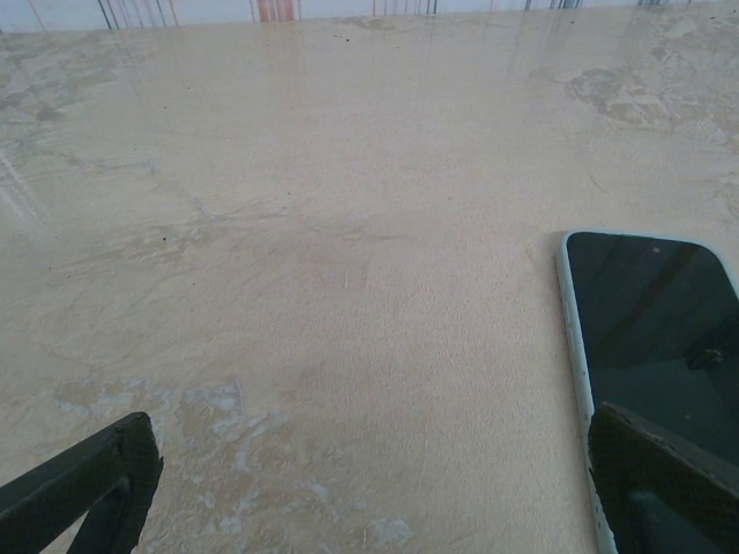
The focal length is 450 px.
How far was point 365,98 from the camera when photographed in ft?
1.026

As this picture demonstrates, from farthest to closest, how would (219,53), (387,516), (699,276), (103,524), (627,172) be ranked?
(219,53), (627,172), (699,276), (387,516), (103,524)

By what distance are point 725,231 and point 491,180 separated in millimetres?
123

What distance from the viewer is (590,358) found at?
0.181 metres

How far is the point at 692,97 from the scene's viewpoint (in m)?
0.318

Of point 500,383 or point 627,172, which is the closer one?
point 500,383

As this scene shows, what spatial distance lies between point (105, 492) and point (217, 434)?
9.2 centimetres

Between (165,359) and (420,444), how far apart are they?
0.354ft

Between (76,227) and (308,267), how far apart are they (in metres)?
0.126

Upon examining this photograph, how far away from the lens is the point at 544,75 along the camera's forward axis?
336 mm

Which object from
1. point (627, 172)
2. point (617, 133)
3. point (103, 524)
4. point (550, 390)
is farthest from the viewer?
point (617, 133)

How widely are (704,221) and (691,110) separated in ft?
0.386

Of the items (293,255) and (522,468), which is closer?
(522,468)

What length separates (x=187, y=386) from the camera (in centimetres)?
17.7

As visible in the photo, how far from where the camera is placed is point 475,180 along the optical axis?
0.845ft

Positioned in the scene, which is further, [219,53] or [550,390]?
[219,53]

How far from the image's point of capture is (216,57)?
35.0 centimetres

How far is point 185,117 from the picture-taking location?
0.297 m

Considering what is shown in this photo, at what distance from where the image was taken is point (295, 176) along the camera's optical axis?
0.259 m

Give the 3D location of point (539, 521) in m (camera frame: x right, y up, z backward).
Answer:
(0.058, -0.082, -0.148)

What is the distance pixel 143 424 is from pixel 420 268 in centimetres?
14.9

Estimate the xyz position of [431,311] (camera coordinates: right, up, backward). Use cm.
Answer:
(2.9, -1.6, -20.0)

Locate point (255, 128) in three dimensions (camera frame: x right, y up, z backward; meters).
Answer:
(-0.070, 0.093, -0.288)
